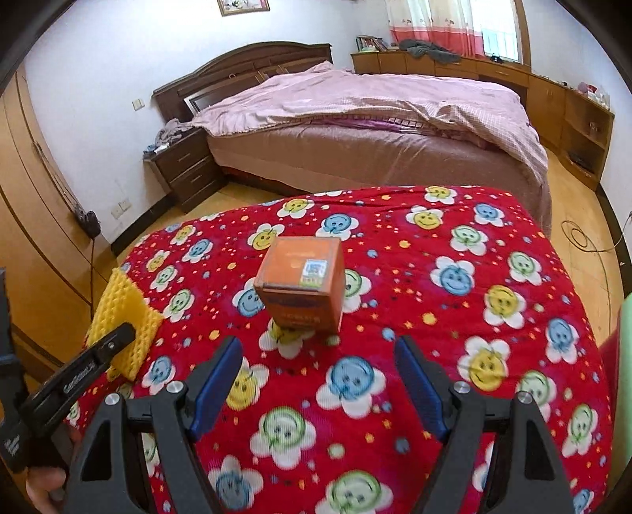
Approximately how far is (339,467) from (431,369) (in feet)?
0.258

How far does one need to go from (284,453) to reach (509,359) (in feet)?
0.497

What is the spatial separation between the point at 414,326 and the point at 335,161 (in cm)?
85.1

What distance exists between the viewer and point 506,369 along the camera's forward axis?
11.0 centimetres

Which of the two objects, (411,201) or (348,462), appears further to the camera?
(411,201)

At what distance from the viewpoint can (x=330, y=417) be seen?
12.3cm

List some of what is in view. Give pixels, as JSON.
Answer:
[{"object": "green-rimmed bin", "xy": [623, 356]}]

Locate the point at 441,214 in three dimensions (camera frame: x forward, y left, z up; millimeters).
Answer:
(212, -123, 60)

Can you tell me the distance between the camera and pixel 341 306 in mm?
164

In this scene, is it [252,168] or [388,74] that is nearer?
[252,168]

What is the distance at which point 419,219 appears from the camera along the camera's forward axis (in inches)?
8.38

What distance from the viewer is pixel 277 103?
1.128m

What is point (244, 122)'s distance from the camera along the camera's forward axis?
1.145m

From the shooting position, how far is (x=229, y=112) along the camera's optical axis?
4.331 feet

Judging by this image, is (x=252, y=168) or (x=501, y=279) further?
(x=252, y=168)

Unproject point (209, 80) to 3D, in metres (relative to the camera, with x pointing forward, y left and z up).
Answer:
(1.369, 0.883, 1.595)

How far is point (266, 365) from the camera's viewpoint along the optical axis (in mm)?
153

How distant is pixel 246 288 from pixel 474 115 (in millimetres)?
713
